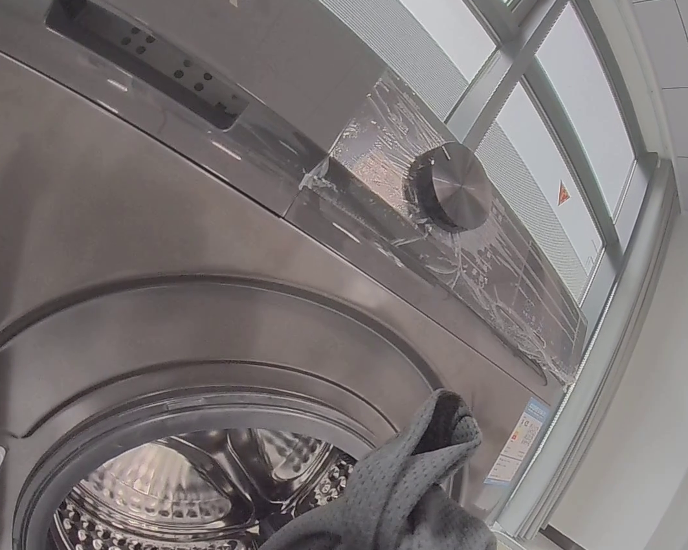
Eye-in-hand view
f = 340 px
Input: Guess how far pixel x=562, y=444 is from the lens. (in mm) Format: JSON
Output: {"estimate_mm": 1526}
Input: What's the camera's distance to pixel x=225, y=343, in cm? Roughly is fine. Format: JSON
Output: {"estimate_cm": 18}
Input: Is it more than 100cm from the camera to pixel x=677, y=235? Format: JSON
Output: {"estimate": true}
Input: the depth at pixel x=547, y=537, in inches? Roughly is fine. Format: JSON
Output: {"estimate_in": 62}
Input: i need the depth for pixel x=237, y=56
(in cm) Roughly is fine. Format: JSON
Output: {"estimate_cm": 15}
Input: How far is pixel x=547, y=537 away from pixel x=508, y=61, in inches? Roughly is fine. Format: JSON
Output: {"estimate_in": 109}
